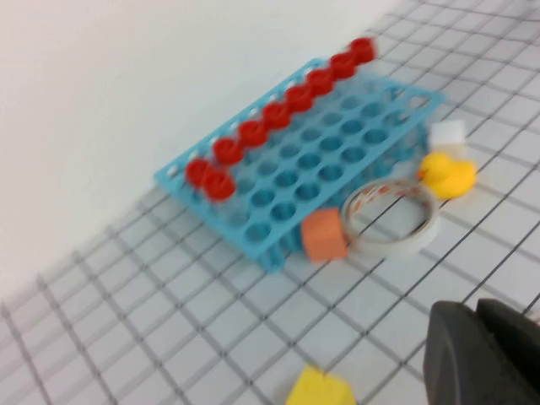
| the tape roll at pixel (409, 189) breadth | 8.7 centimeters. |
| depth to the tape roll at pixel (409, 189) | 51.0 centimeters. |
